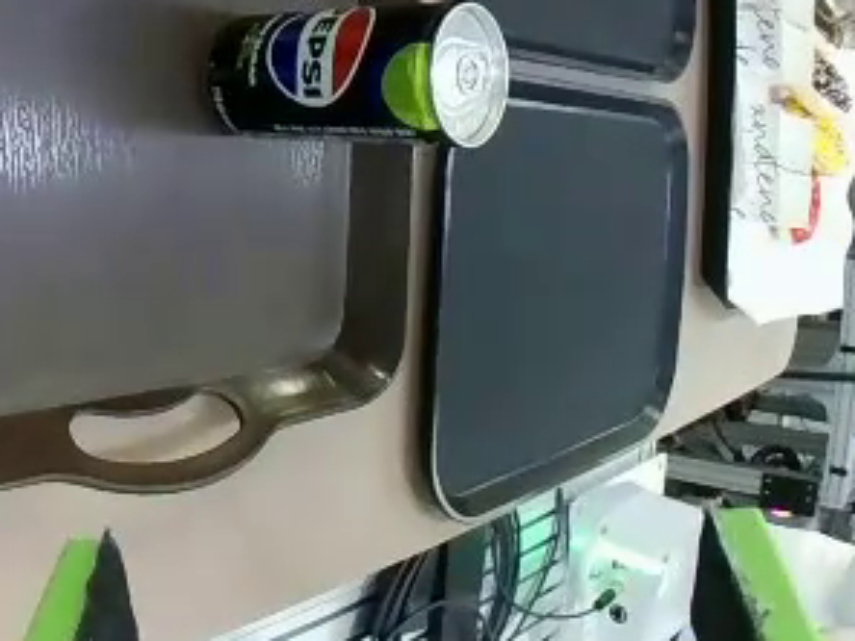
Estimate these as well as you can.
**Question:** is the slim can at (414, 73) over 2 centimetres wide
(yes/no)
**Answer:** yes

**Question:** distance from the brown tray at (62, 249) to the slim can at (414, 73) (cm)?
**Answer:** About 14.6 centimetres, straight-line.

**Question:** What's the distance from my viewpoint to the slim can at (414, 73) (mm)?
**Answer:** Around 349 millimetres.

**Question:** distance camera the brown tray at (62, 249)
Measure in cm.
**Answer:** Maybe 38.3 centimetres.

